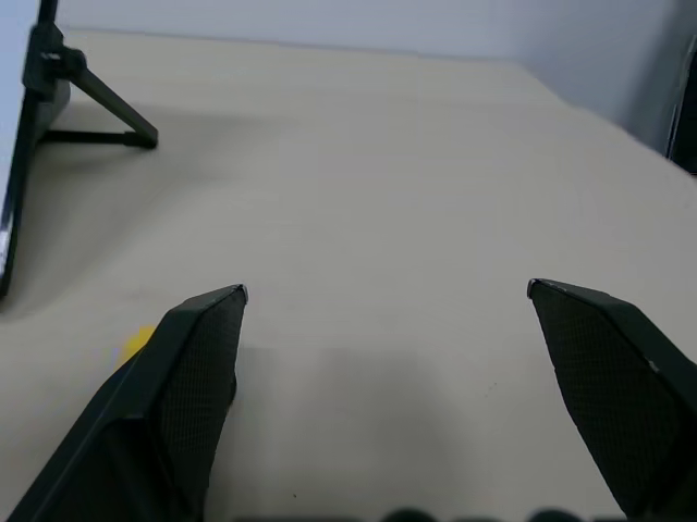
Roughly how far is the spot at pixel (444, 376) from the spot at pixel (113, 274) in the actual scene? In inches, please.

around 6.0 inches

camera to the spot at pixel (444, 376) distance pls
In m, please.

around 0.161 meters

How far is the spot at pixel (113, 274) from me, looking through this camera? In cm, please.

around 19.6 centimeters

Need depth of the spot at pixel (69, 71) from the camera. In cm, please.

around 20.1 centimeters

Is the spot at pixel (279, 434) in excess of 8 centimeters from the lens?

yes

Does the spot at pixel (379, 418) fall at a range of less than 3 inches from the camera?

no

